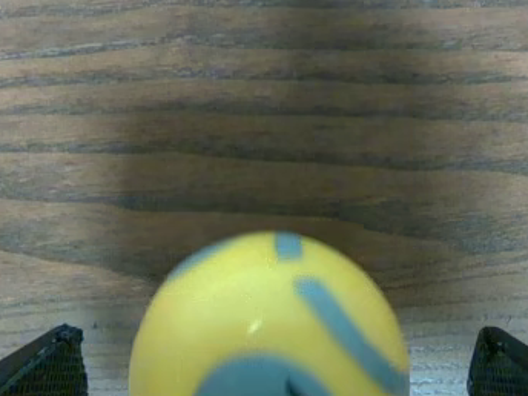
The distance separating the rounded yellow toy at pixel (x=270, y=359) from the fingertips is 0.5 inches.
